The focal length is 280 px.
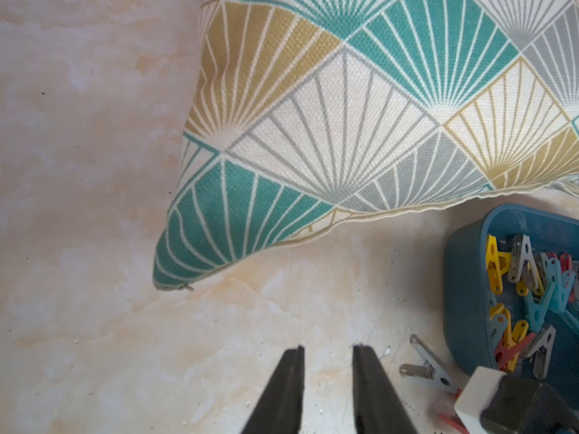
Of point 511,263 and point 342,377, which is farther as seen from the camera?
point 511,263

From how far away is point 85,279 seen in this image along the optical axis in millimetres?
226

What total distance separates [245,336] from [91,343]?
0.104 meters

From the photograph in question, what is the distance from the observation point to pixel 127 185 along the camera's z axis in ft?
0.807

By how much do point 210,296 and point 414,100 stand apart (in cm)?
20.1

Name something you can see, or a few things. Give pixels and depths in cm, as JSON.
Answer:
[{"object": "storage box", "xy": [463, 299], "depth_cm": 23.5}]

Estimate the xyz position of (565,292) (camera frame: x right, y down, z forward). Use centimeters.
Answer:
(31.3, 8.1, 28.0)

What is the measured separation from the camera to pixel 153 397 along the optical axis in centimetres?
21.6

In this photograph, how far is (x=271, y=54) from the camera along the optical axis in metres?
0.132

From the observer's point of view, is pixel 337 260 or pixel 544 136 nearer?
pixel 544 136

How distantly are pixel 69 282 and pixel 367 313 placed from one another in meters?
0.236

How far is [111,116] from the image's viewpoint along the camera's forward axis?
0.840 feet

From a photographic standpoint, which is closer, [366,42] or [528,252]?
[366,42]

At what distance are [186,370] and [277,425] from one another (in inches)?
7.34

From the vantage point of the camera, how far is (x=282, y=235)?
16.9 centimetres

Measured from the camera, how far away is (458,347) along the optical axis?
9.41 inches

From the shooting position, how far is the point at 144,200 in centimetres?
24.6

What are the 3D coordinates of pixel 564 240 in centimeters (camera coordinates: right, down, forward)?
(32.5, 2.6, 28.9)
